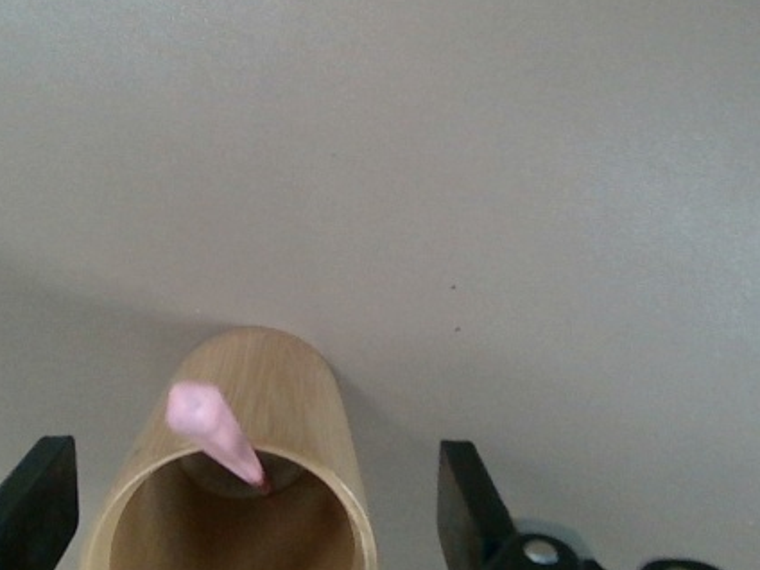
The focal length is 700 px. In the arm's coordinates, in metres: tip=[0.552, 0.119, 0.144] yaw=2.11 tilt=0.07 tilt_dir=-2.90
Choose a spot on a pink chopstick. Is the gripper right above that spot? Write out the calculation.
Pink chopstick: pixel (214, 431)
Spot straight below the gripper: (267, 417)
Offset right in the picture ≈ -0.005 m
Offset up in the picture ≈ 0.029 m (as if seen from straight overhead; perspective puts the point's pixel below the landing spot)
Picture right, in the arm's axes = (cos(yaw), sin(yaw)) = (cos(2.11), sin(2.11)) = (-0.513, 0.858)
Picture up, in the arm's axes = (-sin(yaw), cos(yaw)) = (-0.858, -0.513)
Move = offset right × picture right + offset up × picture up = -0.005 × (-0.513, 0.858) + 0.029 × (-0.858, -0.513) = (-0.022, -0.019) m
Goal = tip + move = (0.552, 0.119) + (-0.022, -0.019) = (0.530, 0.100) m
Length of the move = √((-0.022)² + (-0.019)²) = 0.029 m
Lined up (within 0.02 m)? 0.029 ≥ 0.02, so no
